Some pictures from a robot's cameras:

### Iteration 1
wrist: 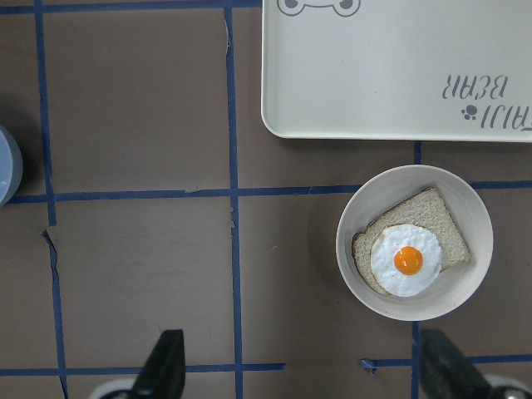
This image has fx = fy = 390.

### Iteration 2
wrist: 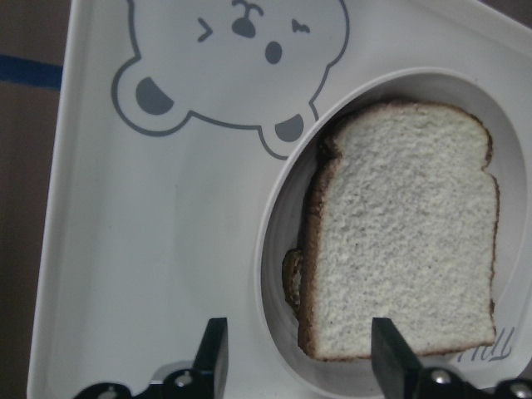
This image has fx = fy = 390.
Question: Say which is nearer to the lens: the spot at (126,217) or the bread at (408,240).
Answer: The spot at (126,217).

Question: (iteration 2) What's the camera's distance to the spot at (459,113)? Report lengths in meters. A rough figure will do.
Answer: Around 0.22 m.

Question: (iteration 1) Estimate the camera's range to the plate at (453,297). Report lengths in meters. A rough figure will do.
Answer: Around 0.49 m.

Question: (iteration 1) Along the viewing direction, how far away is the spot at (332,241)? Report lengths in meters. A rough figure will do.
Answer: Around 0.51 m.

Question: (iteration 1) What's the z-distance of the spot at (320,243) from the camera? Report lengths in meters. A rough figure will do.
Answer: Around 0.51 m.

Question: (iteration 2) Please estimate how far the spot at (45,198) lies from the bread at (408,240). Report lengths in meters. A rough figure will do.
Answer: Around 0.19 m.

